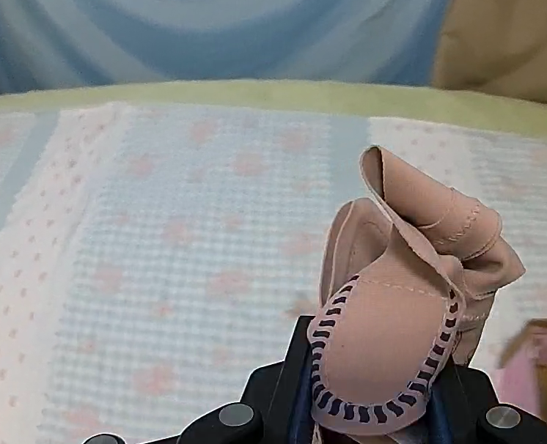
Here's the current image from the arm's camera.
range to the surface at (163, 209) (millimetres) = 669
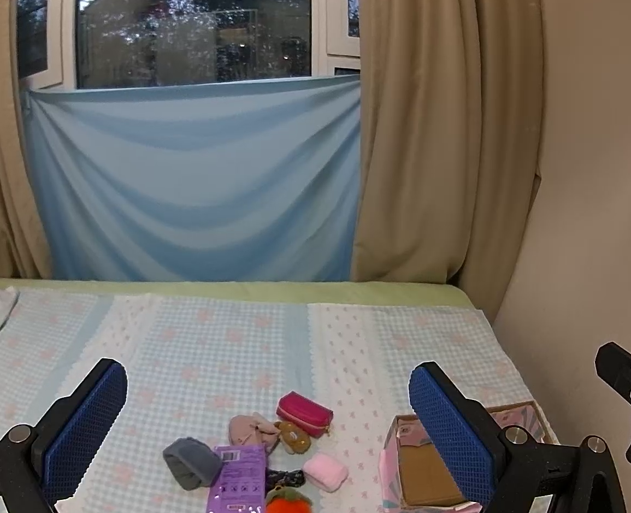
range to the surface at (377, 344) (millimetres) = 839
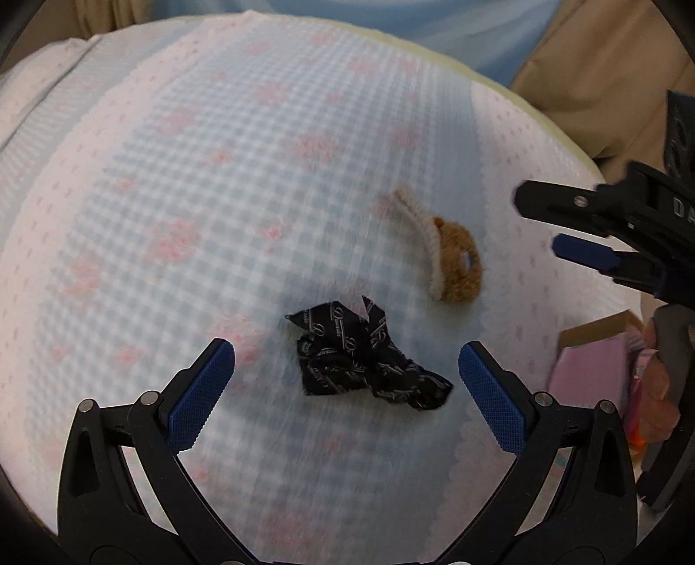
range to the surface at (355, 88) (millimetres) = 350
